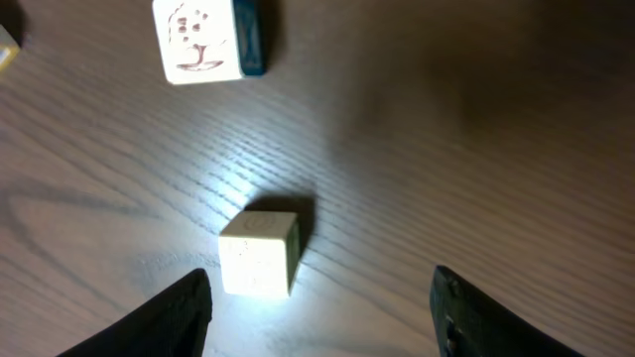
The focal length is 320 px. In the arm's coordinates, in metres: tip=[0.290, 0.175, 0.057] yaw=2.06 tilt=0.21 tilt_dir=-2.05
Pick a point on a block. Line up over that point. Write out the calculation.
Block: pixel (259, 239)
Where the gripper would land: (331, 212)
Error right in the picture ≈ -0.029 m
Error up in the picture ≈ -0.003 m
Picture right, in the arm's axes = (cos(yaw), sin(yaw)) = (cos(2.06), sin(2.06)) = (-0.470, 0.883)
Picture up, in the arm's axes = (-sin(yaw), cos(yaw)) = (-0.883, -0.470)
Move = error right × picture right + error up × picture up = -0.029 × (-0.470, 0.883) + (-0.003) × (-0.883, -0.470) = (0.016, -0.024) m
New position = tip + move = (0.290, 0.175) + (0.016, -0.024) = (0.306, 0.151) m
Distance to move = √(0.016² + (-0.024)²) = 0.029 m
Already lined up (within 0.02 m)? 0.029 ≥ 0.02, so no
